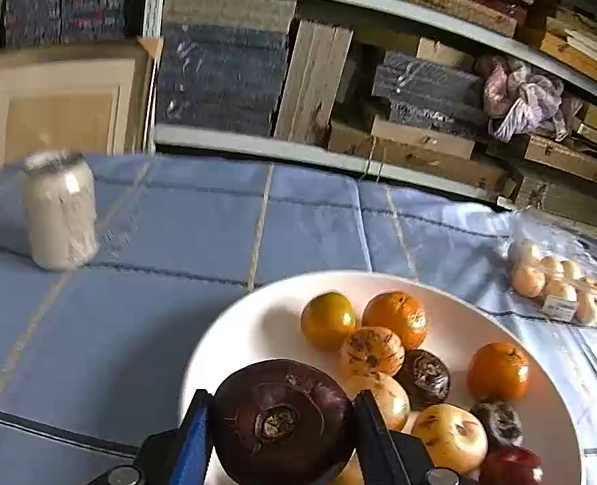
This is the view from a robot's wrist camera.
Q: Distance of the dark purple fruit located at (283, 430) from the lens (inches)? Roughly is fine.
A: 4
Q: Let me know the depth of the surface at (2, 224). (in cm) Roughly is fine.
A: 34
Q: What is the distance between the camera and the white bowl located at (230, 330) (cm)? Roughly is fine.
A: 25
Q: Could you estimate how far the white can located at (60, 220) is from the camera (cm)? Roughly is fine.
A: 28
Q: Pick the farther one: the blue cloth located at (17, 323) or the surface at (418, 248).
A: surface at (418, 248)
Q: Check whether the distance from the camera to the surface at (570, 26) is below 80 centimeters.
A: no
